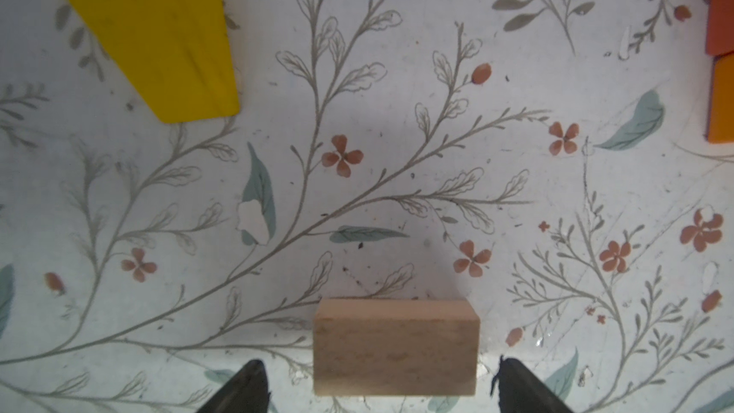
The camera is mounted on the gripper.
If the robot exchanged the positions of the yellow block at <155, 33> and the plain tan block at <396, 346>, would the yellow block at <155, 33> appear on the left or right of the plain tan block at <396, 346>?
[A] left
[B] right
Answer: [B] right
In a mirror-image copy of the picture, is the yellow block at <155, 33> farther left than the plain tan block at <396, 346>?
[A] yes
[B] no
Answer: [B] no
